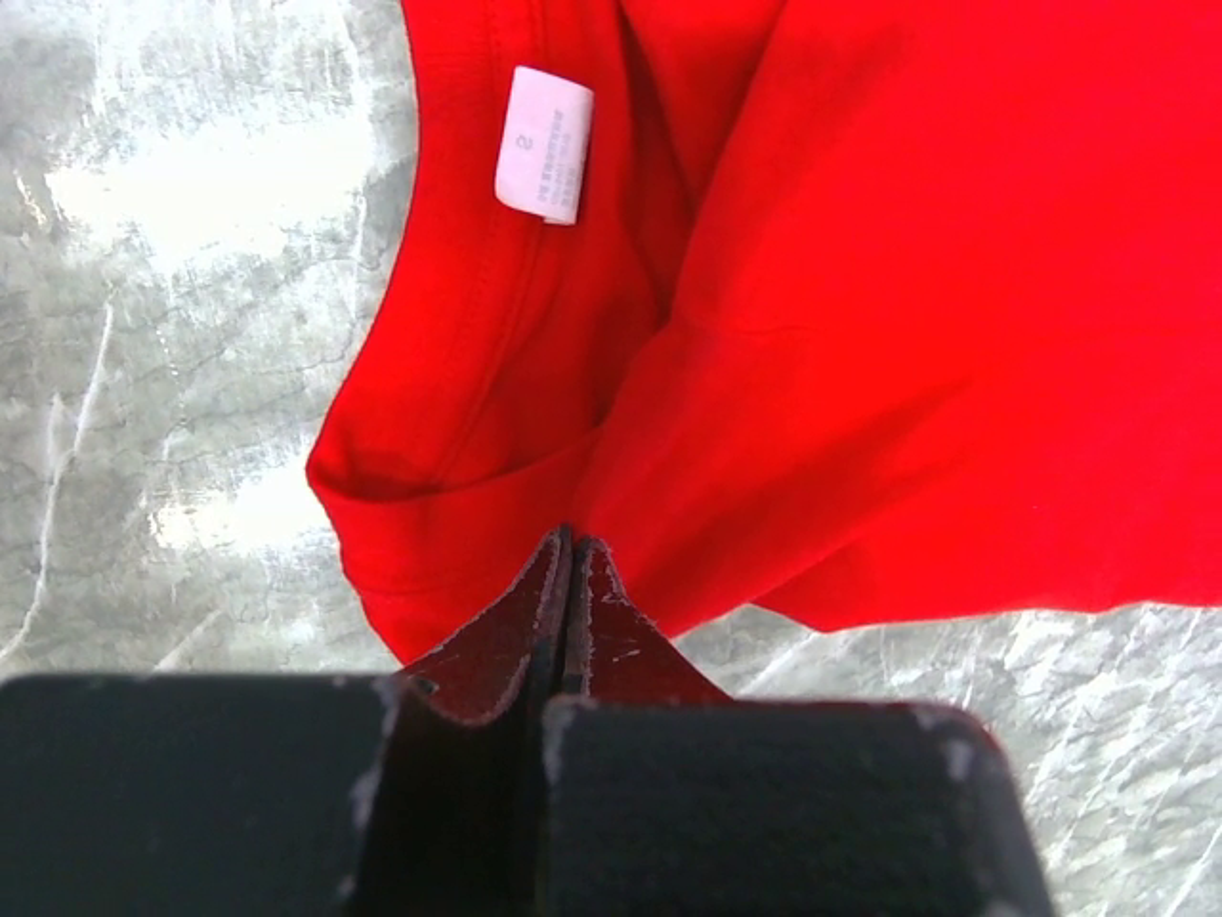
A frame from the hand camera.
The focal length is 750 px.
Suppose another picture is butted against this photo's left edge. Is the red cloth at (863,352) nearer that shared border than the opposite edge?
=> no
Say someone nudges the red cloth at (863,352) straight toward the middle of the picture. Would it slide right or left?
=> left
